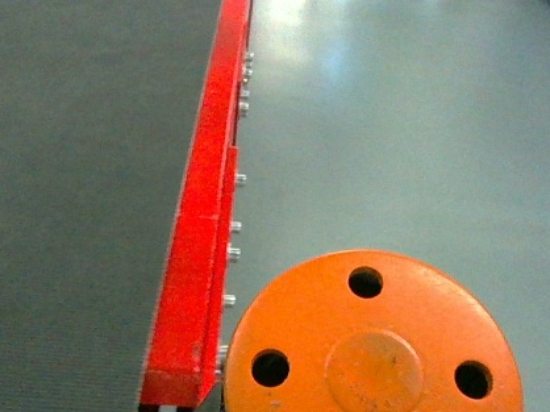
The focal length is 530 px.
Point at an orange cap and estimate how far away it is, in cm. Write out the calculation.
Pixel: (374, 390)
Opposite edges: (225, 396), (521, 396)
Apparent span = 521 - 225 = 296 px
True span ≈ 4.1 cm
Distance from the camera = focal length * true span / apparent span = 530 * 4.1 / 296 = 7.3 cm
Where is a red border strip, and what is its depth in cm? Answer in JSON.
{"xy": [187, 331], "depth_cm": 31.0}
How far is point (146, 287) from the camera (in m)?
0.328
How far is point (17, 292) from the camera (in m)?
0.312
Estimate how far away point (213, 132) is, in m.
0.467
